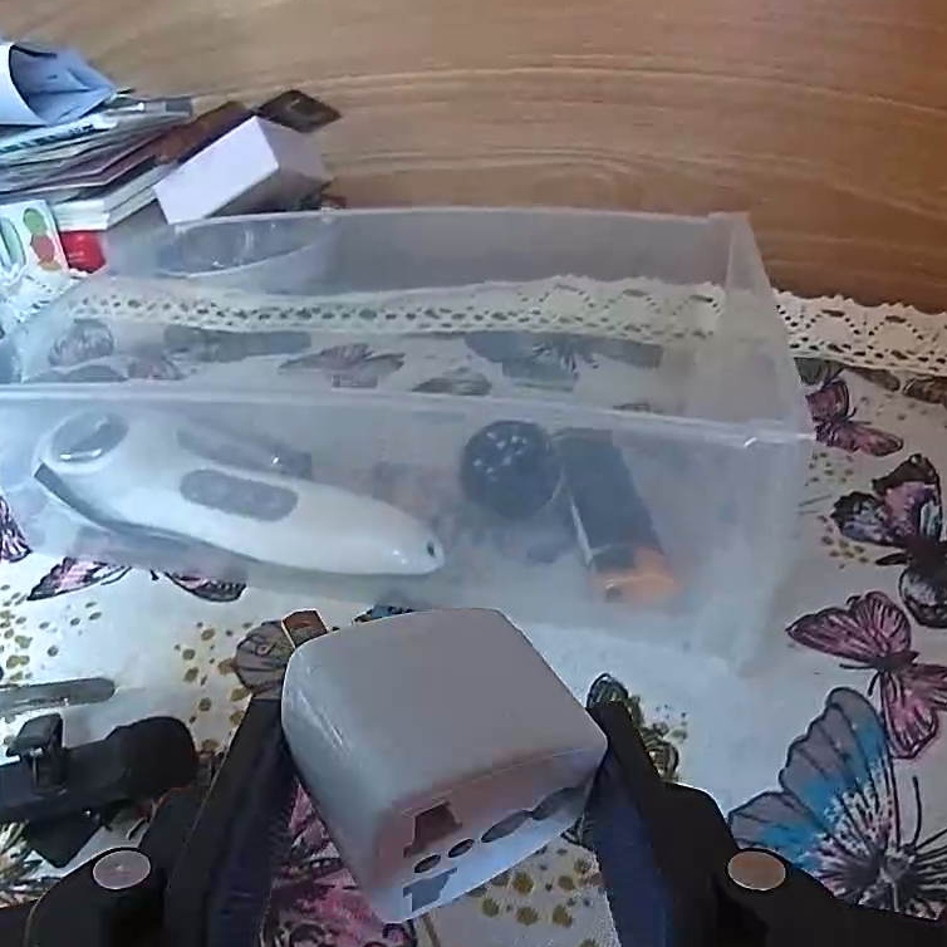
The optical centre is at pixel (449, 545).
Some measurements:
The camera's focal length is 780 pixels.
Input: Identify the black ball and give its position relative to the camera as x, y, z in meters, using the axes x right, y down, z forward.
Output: [0.018, -0.015, 0.181]
